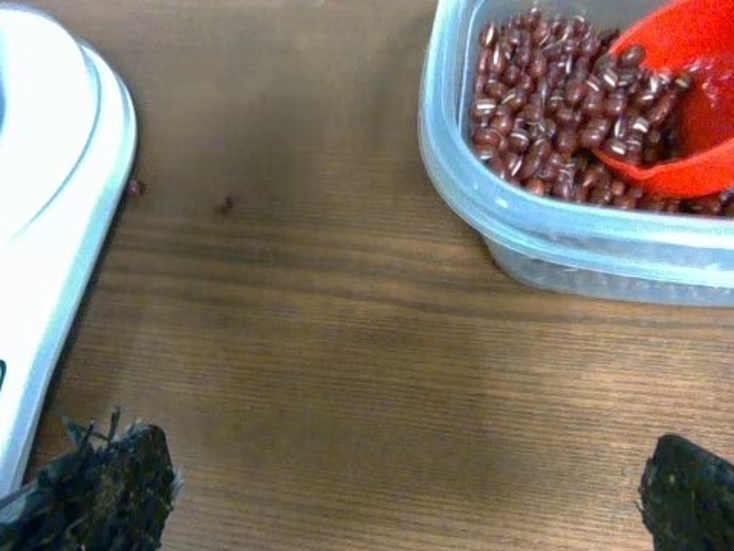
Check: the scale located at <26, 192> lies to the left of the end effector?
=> yes
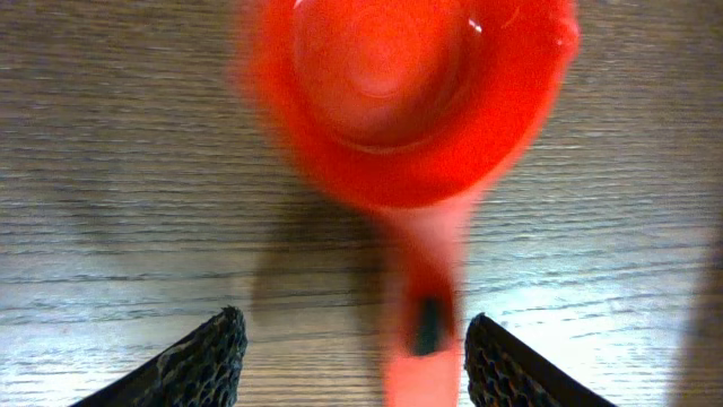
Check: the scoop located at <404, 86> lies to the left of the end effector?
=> no
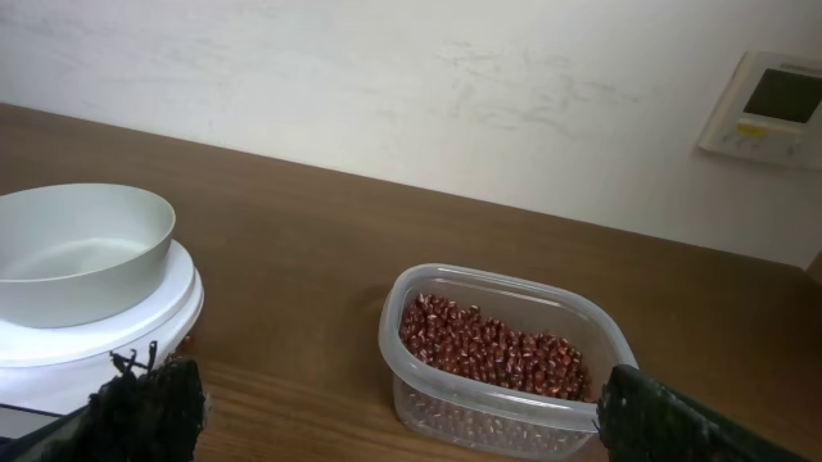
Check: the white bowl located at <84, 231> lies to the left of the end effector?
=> yes
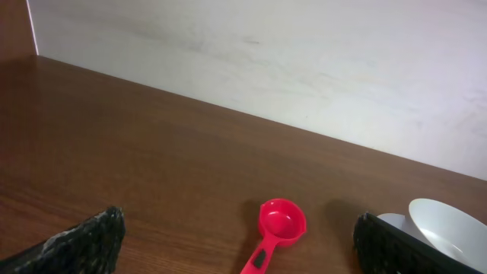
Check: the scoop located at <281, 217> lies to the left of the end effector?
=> no
